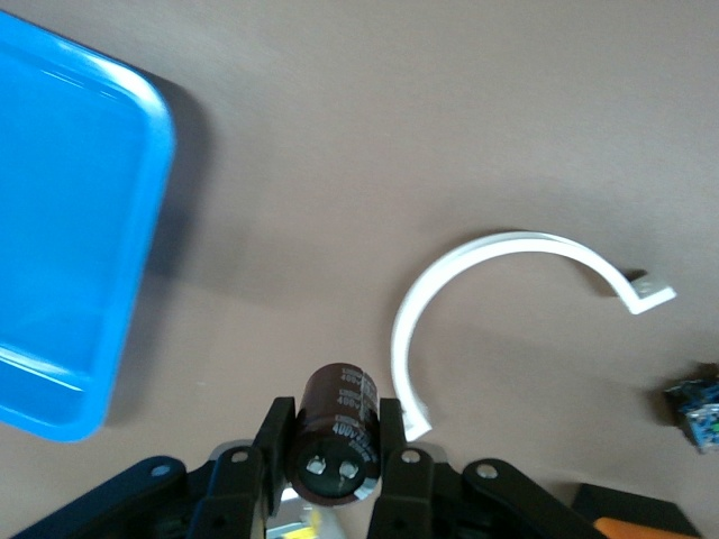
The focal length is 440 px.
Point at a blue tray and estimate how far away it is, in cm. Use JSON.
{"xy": [88, 139], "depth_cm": 27.8}
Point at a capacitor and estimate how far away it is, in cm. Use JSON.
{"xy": [333, 457], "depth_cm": 13.3}
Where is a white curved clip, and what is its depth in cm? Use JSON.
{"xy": [645, 292], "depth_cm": 26.2}
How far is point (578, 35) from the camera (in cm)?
24.3
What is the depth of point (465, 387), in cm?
31.1
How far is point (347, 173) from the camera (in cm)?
27.4
